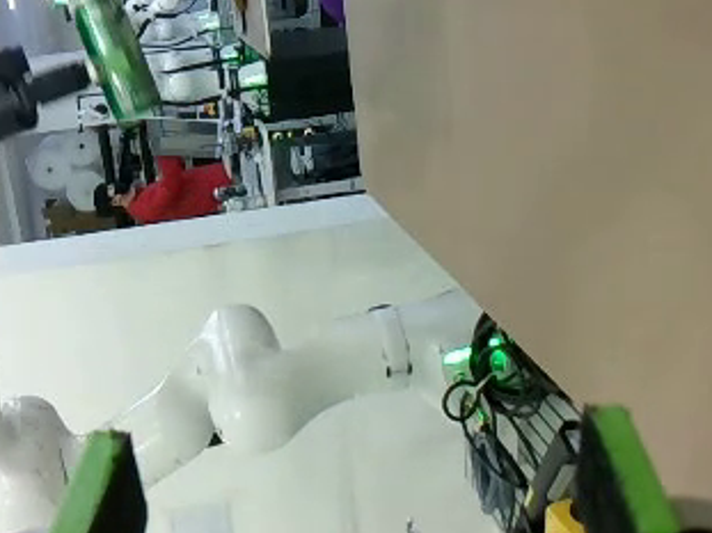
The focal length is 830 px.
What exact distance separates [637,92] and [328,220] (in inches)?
56.80

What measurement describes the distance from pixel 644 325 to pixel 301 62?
2453 millimetres

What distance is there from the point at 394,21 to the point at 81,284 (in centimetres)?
112.3

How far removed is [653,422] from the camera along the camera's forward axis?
49.2 cm

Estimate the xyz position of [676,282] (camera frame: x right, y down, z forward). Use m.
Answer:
(0.179, 0.012, 0.443)

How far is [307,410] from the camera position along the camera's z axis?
1.012m

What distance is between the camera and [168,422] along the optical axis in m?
0.977

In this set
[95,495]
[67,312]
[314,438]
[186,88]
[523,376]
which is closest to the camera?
[95,495]

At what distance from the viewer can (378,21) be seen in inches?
37.00

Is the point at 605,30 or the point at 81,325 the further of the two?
the point at 81,325

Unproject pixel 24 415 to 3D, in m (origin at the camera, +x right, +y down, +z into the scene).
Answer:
(-0.399, 0.188, 0.948)

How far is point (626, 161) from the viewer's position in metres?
0.476

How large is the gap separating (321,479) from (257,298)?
504 millimetres

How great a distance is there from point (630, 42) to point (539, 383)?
1.786 ft

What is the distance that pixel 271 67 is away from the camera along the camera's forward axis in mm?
2658

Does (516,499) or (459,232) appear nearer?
(459,232)

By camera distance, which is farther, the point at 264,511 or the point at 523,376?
the point at 264,511

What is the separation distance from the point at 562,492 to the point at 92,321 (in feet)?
3.977

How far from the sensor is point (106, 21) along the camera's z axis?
738 millimetres

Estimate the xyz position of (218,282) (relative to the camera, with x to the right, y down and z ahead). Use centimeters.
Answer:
(-30.0, 3.7, 181.0)

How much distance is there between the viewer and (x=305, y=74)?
2831 mm

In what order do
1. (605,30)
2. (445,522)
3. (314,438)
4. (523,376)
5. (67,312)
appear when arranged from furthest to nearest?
1. (314,438)
2. (67,312)
3. (445,522)
4. (523,376)
5. (605,30)

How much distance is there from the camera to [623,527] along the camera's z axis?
0.117 meters
